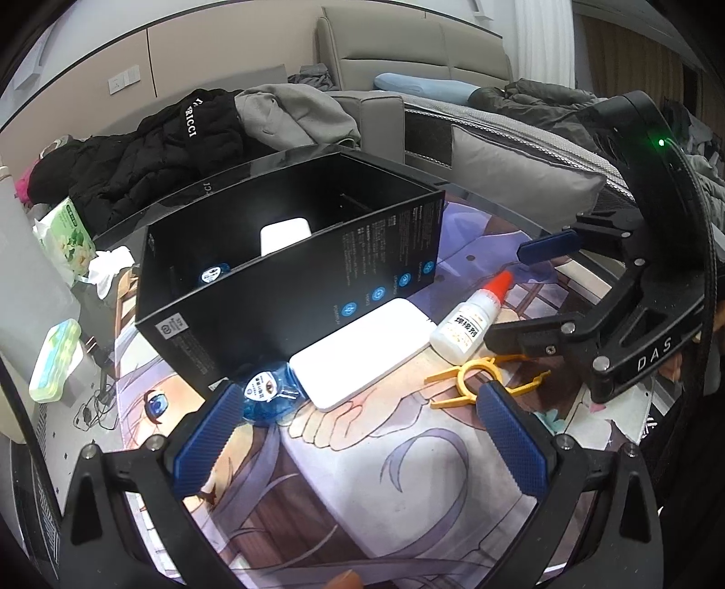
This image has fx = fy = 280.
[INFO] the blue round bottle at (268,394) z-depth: 12.6 cm
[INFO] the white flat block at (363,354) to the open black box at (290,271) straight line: 6.4 cm
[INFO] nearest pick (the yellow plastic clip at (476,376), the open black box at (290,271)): the open black box
